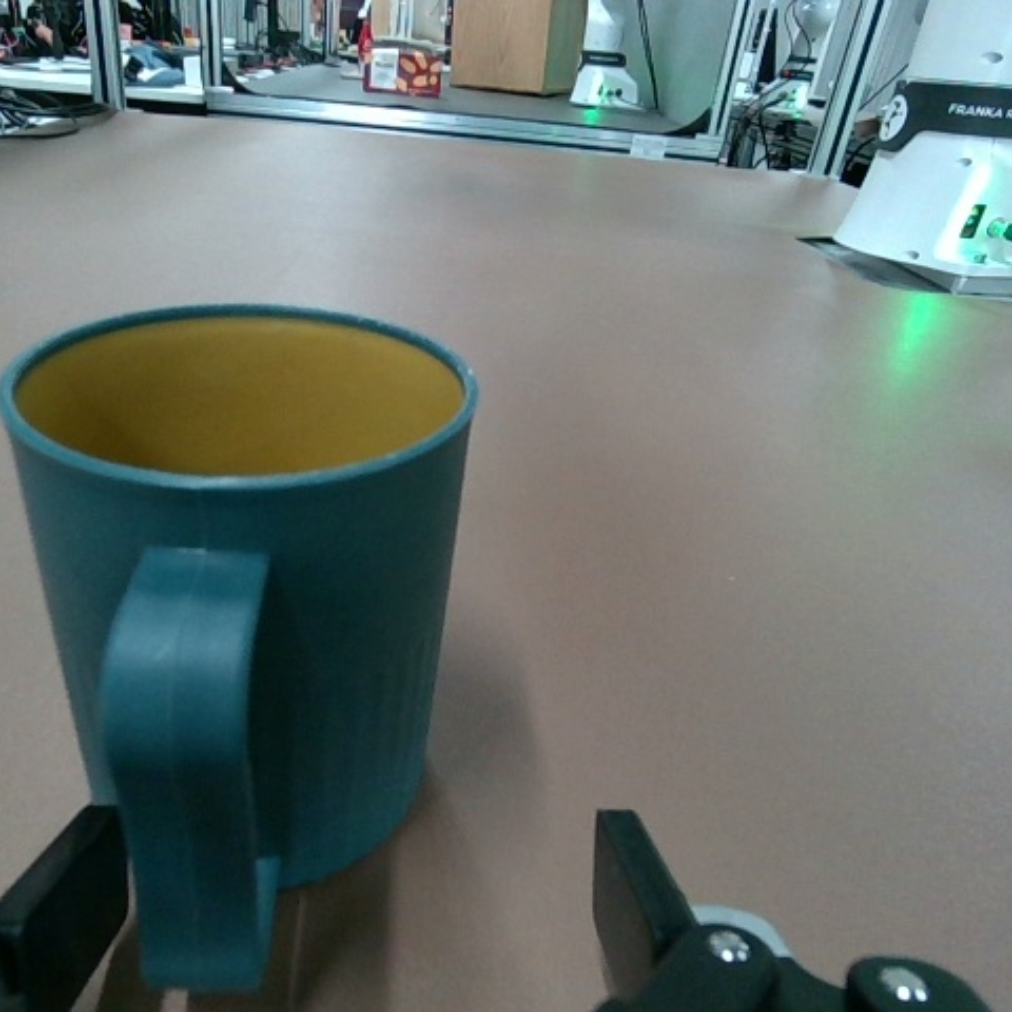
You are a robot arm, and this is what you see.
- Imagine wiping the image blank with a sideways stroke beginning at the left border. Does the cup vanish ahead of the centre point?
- yes
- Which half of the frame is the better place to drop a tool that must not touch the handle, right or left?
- right
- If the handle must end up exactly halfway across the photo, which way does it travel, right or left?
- right
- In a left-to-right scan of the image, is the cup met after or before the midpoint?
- before
